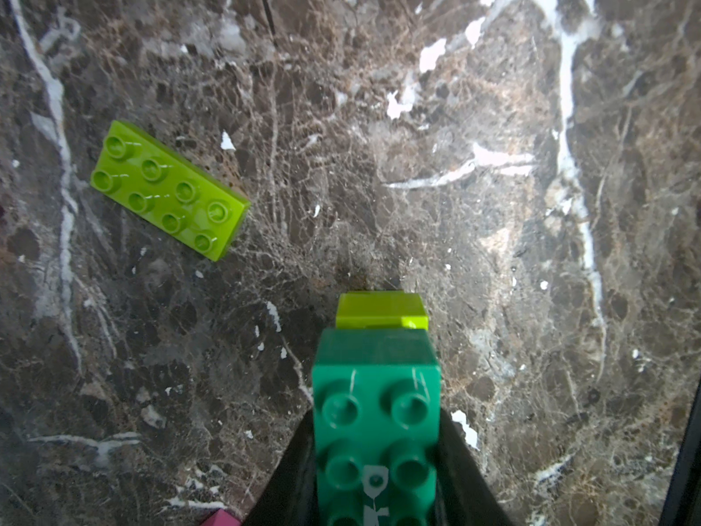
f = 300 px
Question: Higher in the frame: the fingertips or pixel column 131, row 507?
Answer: the fingertips

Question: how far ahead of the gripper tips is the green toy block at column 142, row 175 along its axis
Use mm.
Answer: 69

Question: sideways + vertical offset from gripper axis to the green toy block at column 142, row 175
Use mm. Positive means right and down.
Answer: [-100, -58]

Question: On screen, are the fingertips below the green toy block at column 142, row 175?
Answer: yes

